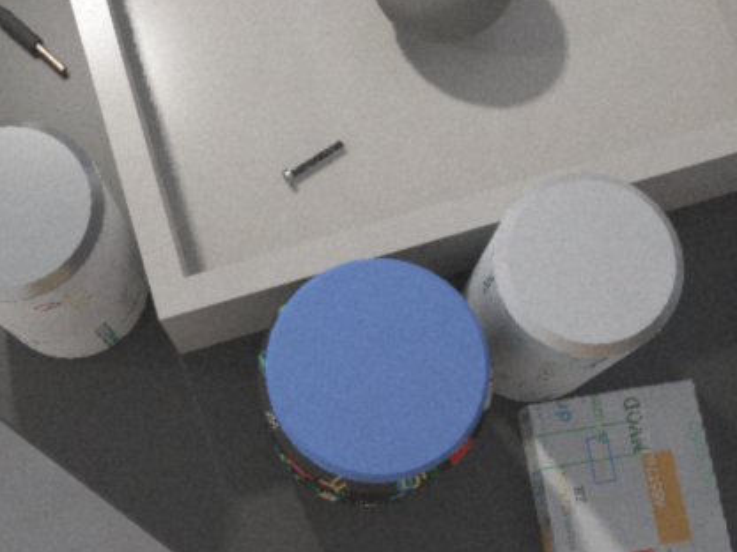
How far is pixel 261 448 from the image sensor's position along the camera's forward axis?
0.51 m

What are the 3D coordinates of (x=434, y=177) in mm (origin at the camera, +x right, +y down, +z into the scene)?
(30, -45, 535)

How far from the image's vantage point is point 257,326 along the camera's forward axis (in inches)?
19.95

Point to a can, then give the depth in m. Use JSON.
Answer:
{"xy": [573, 283], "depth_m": 0.403}

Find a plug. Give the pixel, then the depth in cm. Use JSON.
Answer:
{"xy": [25, 36], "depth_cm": 53.7}

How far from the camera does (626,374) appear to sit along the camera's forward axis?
521 millimetres

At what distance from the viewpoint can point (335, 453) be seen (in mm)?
390

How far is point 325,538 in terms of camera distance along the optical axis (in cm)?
49.7

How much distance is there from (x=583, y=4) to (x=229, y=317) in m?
0.23

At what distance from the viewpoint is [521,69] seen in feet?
1.80

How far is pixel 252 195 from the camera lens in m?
0.53

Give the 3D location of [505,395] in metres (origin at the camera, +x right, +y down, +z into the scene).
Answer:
(0.059, 0.051, 0.507)

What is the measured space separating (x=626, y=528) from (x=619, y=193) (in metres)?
0.15

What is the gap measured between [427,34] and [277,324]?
0.18 meters

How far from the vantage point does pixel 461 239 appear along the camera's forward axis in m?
0.47
